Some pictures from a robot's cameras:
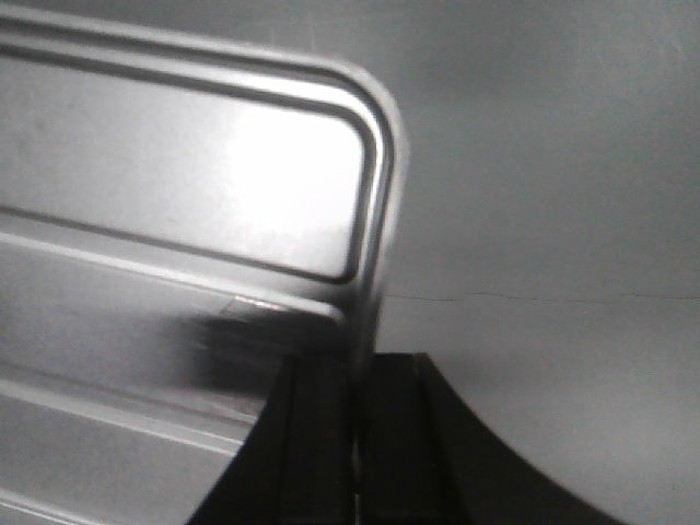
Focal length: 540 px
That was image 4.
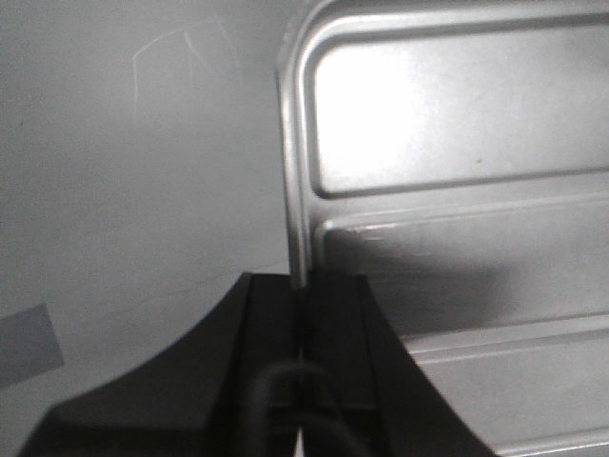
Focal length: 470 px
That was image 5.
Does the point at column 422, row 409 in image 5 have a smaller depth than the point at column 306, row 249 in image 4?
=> Yes.
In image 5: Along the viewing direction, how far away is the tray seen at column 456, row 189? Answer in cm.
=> 11.8
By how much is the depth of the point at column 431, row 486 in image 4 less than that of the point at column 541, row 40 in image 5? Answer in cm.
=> 3.9
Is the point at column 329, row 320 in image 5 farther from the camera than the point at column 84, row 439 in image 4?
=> No.
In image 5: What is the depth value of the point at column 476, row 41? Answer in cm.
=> 11.5
